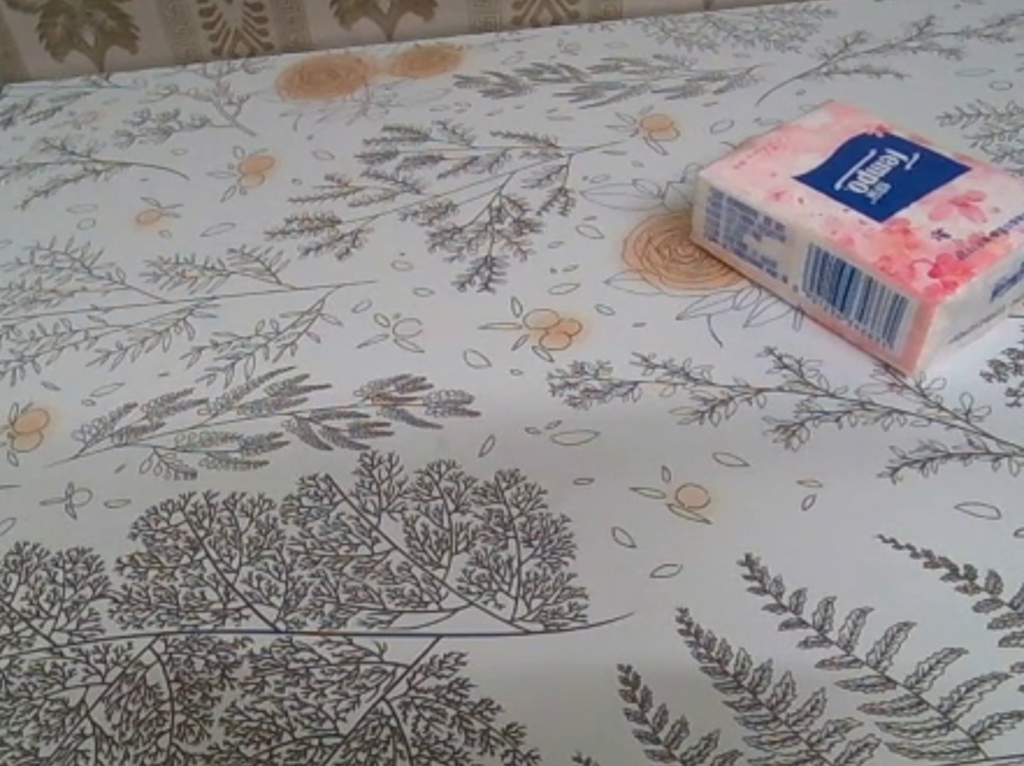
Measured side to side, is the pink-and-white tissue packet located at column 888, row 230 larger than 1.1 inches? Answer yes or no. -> yes
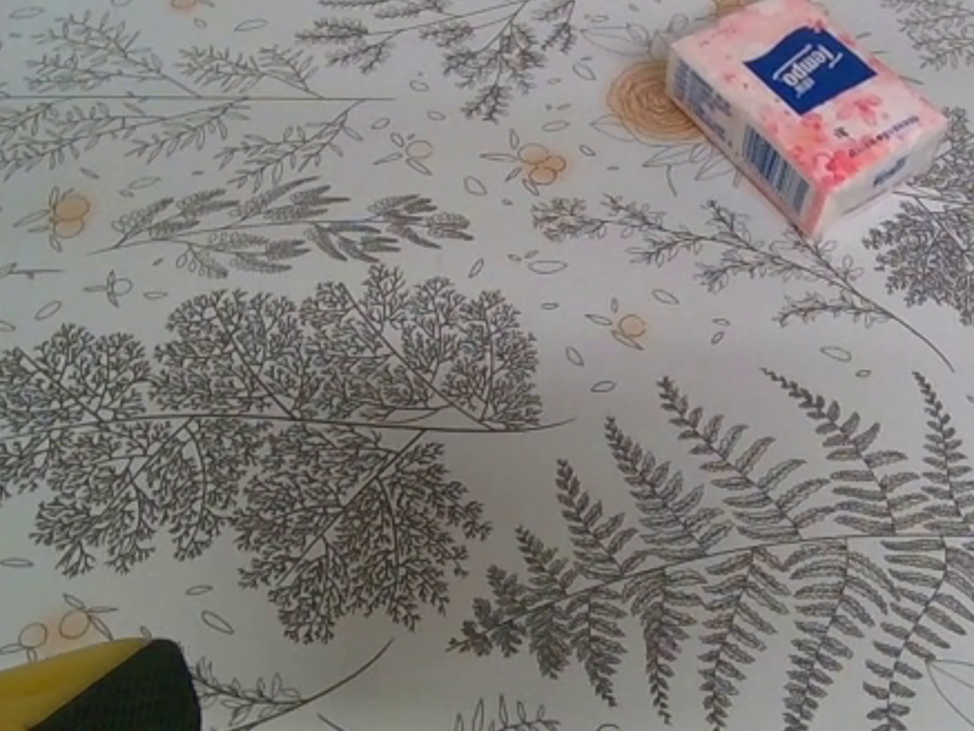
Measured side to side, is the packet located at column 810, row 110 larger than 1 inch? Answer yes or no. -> yes
